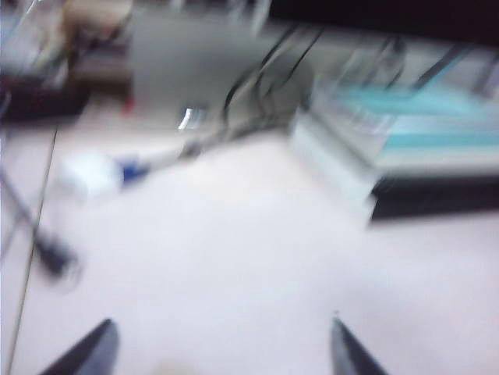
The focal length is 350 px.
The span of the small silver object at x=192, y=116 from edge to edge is 4 cm.
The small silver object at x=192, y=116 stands 2 cm high.
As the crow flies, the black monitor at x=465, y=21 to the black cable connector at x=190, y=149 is 36 cm.
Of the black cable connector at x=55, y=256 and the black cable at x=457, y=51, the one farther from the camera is the black cable.
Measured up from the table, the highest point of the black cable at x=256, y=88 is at 8 cm.
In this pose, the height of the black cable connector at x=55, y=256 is 2 cm.
